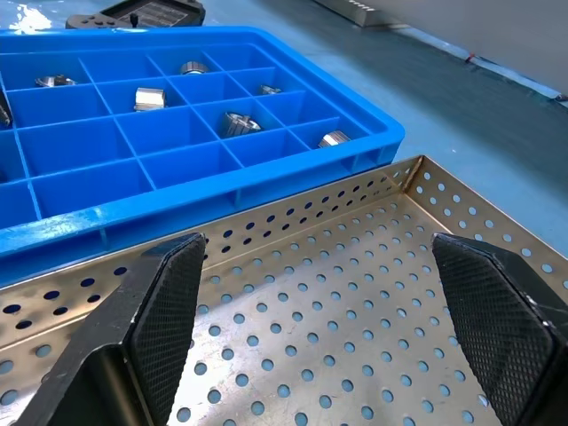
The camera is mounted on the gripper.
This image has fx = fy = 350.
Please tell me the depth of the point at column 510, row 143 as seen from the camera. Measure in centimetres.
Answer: That's 39 cm.
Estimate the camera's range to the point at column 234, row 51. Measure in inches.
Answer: 14 in, roughly.
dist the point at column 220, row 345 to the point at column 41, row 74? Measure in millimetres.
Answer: Around 263 mm, point to point.
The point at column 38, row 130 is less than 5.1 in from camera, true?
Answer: no
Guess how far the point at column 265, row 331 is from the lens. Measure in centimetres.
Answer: 19 cm from the camera.
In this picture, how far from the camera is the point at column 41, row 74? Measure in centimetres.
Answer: Depth: 28 cm.
